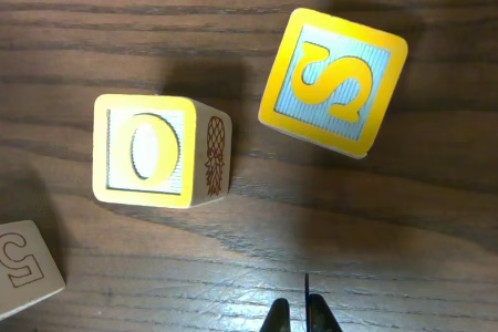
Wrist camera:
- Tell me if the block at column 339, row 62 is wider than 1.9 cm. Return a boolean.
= True
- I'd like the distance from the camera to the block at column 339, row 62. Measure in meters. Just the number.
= 0.086
